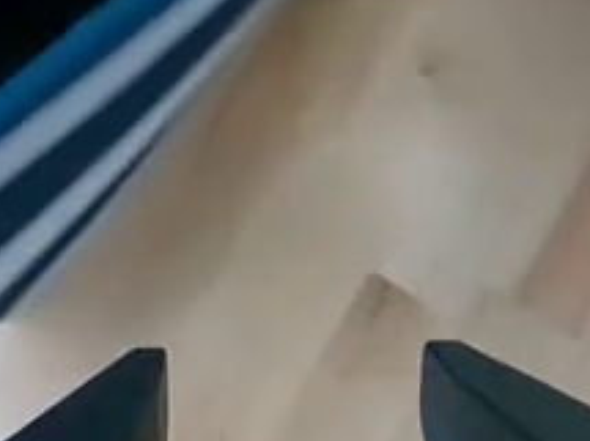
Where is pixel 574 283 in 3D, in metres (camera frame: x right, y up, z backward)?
(0.117, -0.027, -0.388)

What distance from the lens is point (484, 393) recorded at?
0.089m

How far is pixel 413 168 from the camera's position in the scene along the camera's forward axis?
392 millimetres

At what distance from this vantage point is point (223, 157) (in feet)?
1.256

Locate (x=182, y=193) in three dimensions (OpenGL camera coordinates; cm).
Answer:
(-4.9, 1.2, -37.7)

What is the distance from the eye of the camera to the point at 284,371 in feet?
1.196

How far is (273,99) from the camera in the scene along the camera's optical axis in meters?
0.392

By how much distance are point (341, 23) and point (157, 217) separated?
122mm

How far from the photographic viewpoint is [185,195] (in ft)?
1.235

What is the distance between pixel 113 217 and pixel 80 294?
3.5 cm

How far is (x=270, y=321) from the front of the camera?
0.369 m

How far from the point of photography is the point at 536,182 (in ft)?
1.303

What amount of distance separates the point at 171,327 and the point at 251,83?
0.113 meters

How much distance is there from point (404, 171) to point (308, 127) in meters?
0.046

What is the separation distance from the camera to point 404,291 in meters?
0.378

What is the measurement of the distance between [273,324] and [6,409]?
4.45 inches

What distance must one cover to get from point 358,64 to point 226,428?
0.169 meters

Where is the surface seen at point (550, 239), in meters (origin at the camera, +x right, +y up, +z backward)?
(0.107, -0.008, -0.392)
